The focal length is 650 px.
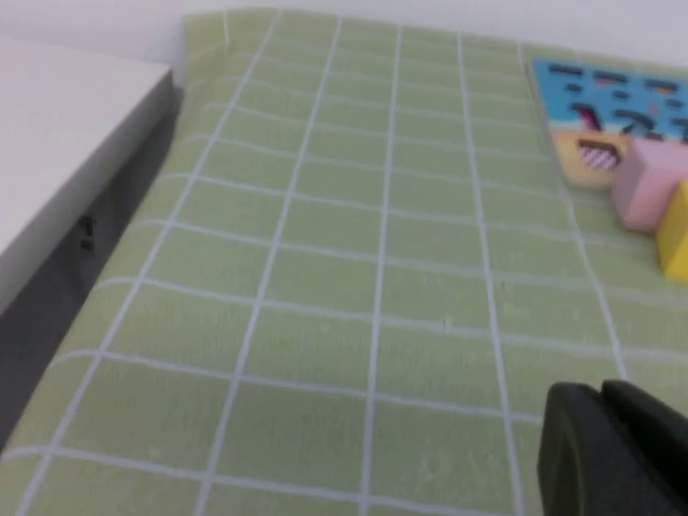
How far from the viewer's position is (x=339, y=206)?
13.33 inches

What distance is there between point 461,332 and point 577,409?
0.567ft

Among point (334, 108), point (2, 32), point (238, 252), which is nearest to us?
point (238, 252)

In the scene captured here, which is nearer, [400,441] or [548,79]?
[400,441]

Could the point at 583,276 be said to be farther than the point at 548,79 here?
No

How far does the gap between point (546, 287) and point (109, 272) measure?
195 mm

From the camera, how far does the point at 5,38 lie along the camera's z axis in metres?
0.607

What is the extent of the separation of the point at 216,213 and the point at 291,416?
5.04 inches

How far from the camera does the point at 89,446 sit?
0.210 meters

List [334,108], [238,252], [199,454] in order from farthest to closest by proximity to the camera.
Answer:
[334,108]
[238,252]
[199,454]

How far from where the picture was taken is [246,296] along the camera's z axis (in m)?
0.274

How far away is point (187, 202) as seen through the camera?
323 mm

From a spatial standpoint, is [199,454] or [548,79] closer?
[199,454]

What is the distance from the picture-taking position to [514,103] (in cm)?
47.2

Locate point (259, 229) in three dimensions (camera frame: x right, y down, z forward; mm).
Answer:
(-42, -17, 313)

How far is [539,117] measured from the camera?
457mm

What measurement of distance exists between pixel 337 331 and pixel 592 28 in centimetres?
44.3

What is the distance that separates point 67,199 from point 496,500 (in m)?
0.349

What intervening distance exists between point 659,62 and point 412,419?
1.573ft

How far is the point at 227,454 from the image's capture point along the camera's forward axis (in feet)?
0.700

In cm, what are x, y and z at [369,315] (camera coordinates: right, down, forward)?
(1.0, 2.2, 27.4)

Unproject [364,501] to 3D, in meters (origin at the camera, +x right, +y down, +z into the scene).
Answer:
(0.006, 0.074, 0.206)

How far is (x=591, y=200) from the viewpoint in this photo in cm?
37.2
